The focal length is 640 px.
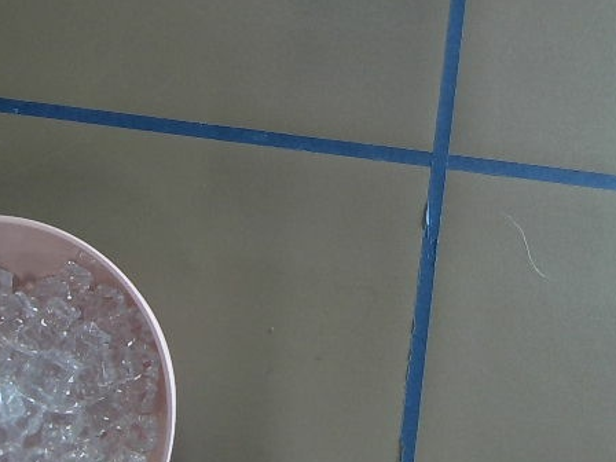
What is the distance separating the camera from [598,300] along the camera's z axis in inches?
16.39

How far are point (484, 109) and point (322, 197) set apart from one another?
0.410 ft

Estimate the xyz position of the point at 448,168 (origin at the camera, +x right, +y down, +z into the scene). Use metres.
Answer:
(0.094, -0.042, 0.425)

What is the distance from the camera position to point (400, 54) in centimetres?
43.2

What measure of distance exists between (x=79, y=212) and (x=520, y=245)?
29.3 centimetres

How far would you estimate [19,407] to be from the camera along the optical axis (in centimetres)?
35.0

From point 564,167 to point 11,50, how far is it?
38.6 centimetres

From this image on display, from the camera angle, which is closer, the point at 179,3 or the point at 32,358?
the point at 32,358

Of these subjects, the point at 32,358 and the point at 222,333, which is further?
the point at 222,333

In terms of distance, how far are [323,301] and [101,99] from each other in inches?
8.07

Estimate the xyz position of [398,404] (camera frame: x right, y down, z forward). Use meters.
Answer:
(0.057, 0.111, 0.411)

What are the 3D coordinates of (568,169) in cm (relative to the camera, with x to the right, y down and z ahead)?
(17.3, -4.1, 42.4)

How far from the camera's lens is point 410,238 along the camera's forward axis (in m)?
0.42

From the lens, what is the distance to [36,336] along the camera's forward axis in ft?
1.23

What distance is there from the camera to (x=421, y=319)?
416 mm

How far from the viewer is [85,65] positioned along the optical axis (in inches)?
17.05

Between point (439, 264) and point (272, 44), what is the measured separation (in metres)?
0.19

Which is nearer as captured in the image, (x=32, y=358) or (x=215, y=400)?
(x=32, y=358)

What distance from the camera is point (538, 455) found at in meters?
0.41

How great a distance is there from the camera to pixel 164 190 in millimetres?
425

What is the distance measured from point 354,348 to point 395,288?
47mm
